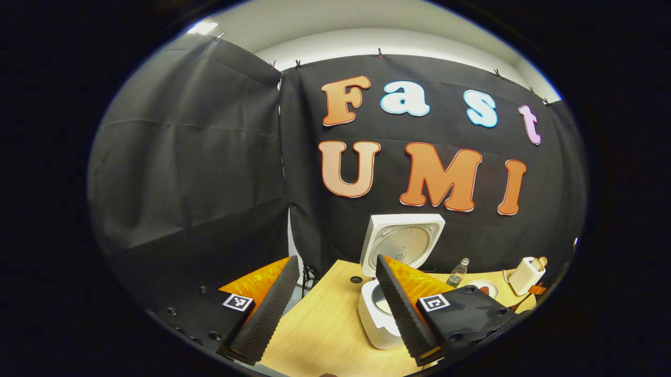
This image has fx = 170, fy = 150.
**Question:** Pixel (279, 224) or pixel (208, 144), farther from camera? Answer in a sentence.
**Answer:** That's pixel (279, 224).

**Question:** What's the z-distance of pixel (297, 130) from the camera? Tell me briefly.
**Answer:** Estimated at 92.7cm.

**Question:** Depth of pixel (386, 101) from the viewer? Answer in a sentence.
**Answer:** It's 67.9cm away.

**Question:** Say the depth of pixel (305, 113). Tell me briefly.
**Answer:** 90.7cm from the camera.

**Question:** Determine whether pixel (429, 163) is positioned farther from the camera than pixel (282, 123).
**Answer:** no

